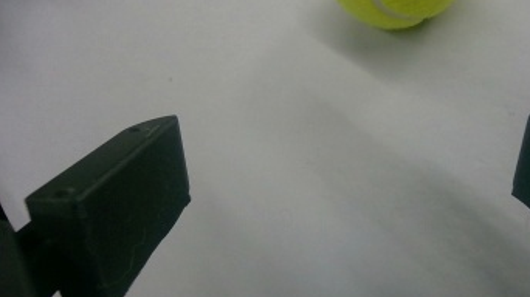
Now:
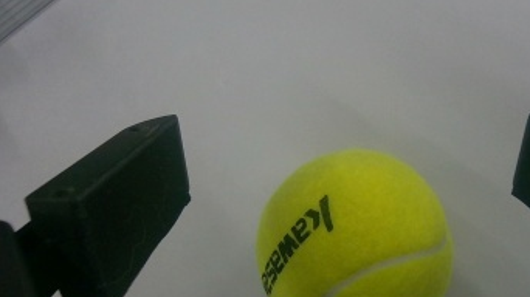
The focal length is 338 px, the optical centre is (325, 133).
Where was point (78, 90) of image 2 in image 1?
out of view
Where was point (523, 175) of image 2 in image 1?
on the gripper
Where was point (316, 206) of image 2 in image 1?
out of view
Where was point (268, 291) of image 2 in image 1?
out of view
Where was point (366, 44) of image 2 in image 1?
out of view
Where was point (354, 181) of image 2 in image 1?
out of view
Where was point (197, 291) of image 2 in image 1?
[262, 44]
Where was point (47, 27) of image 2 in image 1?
out of view
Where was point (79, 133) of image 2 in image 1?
out of view
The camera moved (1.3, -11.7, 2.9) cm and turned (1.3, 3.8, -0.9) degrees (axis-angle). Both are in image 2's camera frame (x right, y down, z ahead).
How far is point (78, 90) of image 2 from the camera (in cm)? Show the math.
Same point in image 1: out of view, so can't triangulate
Depth by eye ≈ 22.3 cm
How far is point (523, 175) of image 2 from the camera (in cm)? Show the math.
Same point in image 1: it moves with the camera, so can't triangulate
Depth by eye ≈ 8.5 cm
